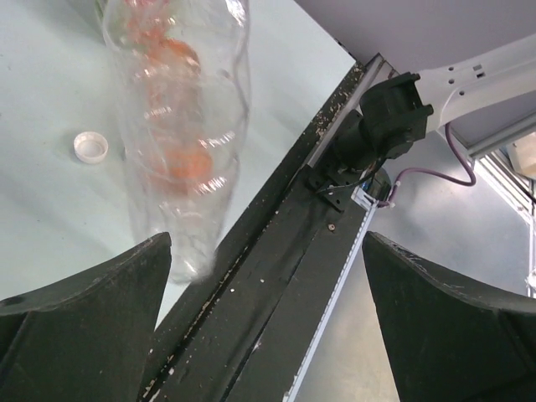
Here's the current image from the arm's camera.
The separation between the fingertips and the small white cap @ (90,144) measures 28.2 cm.
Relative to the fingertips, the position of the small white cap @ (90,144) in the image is higher.
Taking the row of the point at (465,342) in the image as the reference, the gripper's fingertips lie above it.
